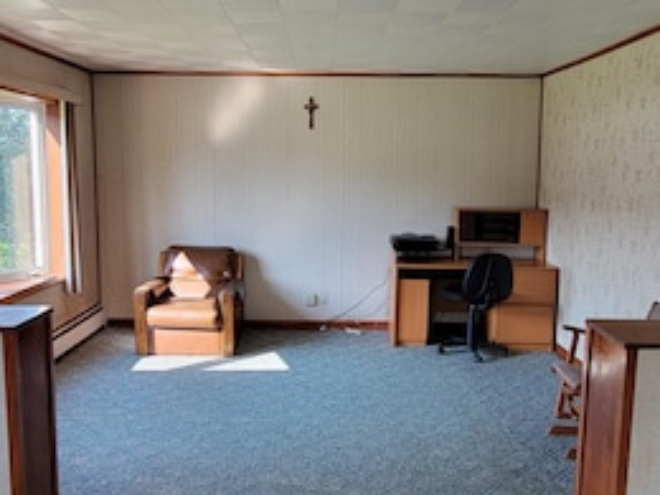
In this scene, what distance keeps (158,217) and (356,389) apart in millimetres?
2494

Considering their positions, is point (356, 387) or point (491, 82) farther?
point (491, 82)

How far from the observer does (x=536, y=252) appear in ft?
17.1

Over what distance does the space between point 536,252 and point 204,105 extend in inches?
124

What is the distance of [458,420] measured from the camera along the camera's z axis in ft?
11.4

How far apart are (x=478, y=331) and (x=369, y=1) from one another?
10.4 ft

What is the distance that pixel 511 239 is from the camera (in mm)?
5184

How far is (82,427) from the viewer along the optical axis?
328 cm

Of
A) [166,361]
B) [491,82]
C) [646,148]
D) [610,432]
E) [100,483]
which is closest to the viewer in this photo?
[610,432]

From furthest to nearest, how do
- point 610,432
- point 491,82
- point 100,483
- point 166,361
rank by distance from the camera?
point 491,82, point 166,361, point 100,483, point 610,432

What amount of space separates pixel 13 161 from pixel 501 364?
3.93 m

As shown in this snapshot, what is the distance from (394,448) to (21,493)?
1901mm

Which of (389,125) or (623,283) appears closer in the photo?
(623,283)

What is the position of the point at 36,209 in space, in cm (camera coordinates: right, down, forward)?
(-229, -30, 463)

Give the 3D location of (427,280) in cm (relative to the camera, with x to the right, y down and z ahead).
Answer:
(80, 27, 494)

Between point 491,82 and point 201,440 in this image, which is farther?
point 491,82

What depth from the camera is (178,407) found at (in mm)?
3585

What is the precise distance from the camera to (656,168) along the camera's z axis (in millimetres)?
3492

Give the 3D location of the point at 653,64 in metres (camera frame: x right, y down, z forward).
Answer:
(1.89, -1.07, 3.53)

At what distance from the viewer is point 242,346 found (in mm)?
4892

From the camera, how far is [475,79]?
524cm

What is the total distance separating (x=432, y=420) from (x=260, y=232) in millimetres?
2536

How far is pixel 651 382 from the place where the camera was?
63.5 inches
